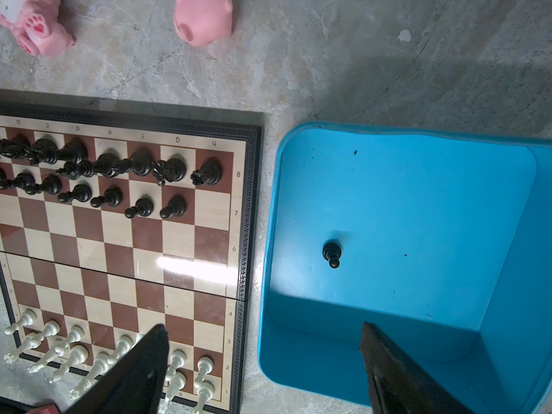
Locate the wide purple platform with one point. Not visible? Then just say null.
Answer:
null
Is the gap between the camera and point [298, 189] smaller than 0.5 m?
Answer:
Yes.
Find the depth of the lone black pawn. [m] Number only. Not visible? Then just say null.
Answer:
0.195
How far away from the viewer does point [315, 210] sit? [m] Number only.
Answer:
0.200
